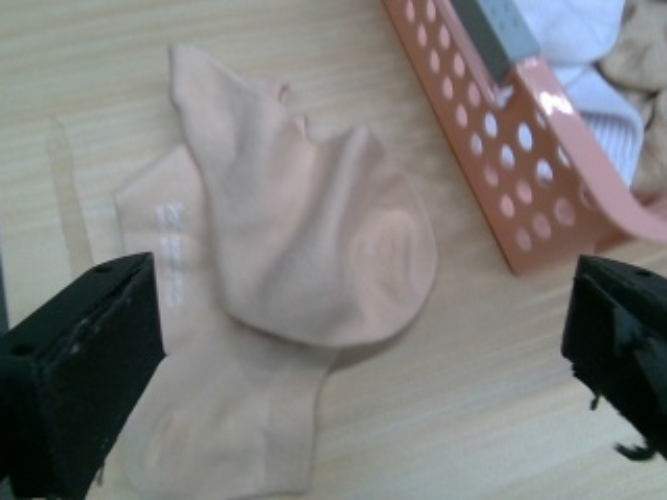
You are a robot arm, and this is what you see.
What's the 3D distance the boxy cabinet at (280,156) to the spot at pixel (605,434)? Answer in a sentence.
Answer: I'd need a view that shows the boxy cabinet, and this one doesn't.
